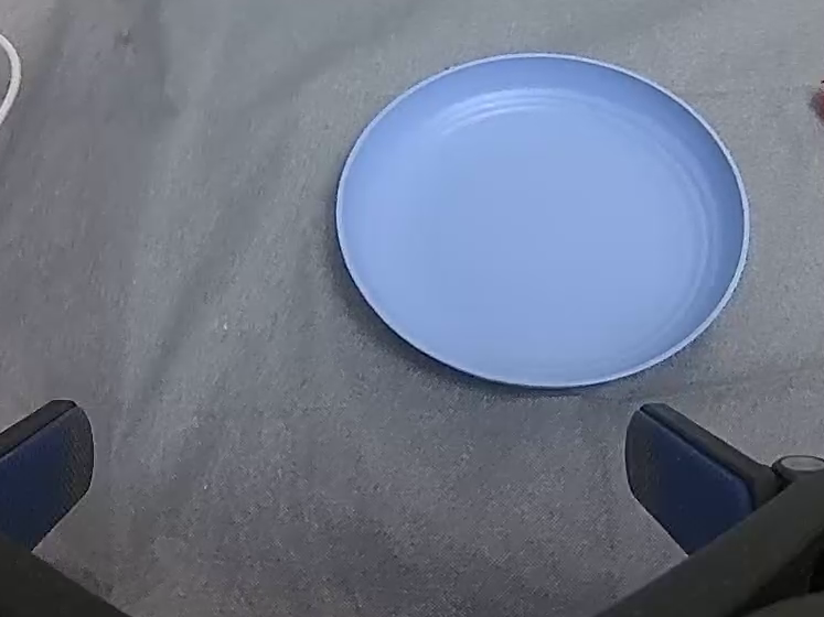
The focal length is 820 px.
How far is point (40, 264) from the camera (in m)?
0.350
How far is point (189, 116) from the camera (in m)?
0.472
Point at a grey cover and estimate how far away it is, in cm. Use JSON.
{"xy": [169, 136], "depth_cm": 45.8}
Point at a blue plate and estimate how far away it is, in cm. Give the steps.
Pixel: (544, 224)
Edge pixels: (335, 220), (749, 220)
Apparent span = 749 - 335 = 414 px
Real span ≈ 19.6 cm
Depth = focal length × real span / apparent span = 820 × 19.6 / 414 = 38.8 cm
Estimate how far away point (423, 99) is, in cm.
42.9
